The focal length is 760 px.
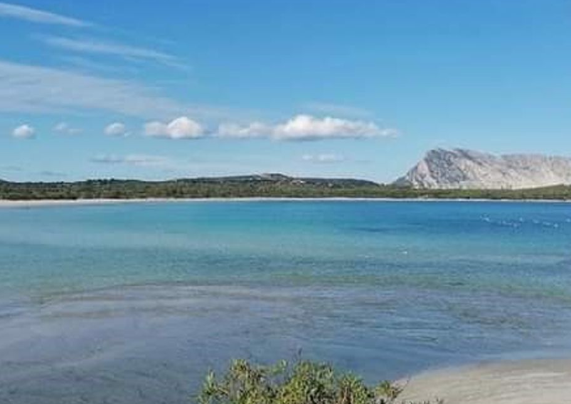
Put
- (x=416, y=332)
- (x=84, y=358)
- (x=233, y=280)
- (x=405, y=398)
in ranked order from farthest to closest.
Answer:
1. (x=233, y=280)
2. (x=416, y=332)
3. (x=84, y=358)
4. (x=405, y=398)

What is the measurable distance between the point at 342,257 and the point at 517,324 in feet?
81.0

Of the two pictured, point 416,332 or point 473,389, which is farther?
point 416,332

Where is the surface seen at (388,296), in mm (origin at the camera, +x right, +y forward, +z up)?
(4637, 35371, -4295)

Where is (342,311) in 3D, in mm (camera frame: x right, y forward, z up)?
(2213, 30497, -4343)

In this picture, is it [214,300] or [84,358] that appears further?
[214,300]

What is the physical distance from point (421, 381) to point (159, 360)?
7151 mm

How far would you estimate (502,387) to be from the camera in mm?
19338

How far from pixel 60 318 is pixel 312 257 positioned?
27.9 metres

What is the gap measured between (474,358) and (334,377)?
16.6 m

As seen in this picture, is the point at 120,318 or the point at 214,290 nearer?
the point at 120,318

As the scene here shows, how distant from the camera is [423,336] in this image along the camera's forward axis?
1022 inches

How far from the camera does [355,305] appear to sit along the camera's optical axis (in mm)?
32203

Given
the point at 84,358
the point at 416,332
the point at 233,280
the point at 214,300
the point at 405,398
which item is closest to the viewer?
the point at 405,398

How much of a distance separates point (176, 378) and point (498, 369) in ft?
28.9

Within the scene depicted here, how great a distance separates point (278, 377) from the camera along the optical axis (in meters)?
15.4

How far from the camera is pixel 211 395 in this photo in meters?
7.18

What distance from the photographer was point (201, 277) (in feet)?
134

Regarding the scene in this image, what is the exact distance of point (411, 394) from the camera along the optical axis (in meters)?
18.4

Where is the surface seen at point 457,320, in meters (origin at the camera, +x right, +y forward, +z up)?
(6.44, 29.57, -4.46)

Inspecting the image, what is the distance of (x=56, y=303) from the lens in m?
30.7

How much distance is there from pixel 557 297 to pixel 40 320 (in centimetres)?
2369

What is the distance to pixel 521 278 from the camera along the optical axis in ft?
146
